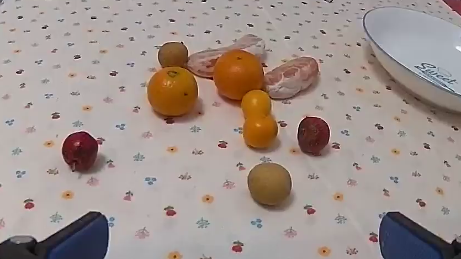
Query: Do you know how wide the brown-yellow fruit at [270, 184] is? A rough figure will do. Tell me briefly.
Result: The real width of the brown-yellow fruit at [270, 184] is roughly 3 cm.
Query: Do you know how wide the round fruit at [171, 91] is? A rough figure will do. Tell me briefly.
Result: The real width of the round fruit at [171, 91] is roughly 4 cm.
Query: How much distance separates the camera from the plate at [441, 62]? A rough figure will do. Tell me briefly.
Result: The camera sees the plate at [441, 62] at a depth of 46 cm.
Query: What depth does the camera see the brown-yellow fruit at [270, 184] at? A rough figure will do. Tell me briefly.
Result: In camera coordinates, the brown-yellow fruit at [270, 184] has a depth of 25 cm.
